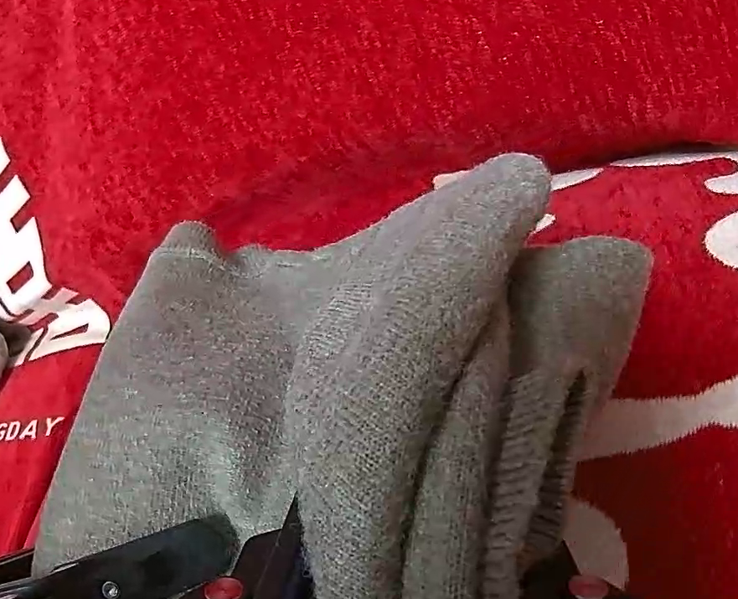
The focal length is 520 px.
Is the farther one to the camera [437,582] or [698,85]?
[698,85]

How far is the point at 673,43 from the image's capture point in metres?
0.20

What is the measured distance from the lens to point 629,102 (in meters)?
0.23

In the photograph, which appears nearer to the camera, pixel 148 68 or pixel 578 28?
pixel 578 28

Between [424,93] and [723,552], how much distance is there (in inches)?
9.66

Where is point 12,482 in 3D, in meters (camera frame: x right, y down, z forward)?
(-0.374, 0.173, 0.417)

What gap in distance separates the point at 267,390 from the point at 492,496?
89 mm

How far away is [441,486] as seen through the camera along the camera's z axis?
7.9cm

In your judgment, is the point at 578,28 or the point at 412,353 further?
the point at 578,28

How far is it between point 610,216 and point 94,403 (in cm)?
25.9

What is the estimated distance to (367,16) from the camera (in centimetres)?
24.5

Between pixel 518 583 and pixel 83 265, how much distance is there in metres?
0.49

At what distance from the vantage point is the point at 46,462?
0.42 meters

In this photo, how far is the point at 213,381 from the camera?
161mm

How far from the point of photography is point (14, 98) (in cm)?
40.4

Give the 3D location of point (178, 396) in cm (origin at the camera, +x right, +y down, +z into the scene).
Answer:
(-6.2, 3.0, 15.9)

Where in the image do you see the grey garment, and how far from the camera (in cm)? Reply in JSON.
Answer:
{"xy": [382, 361], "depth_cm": 8.8}

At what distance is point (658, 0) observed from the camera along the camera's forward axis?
18.9 cm
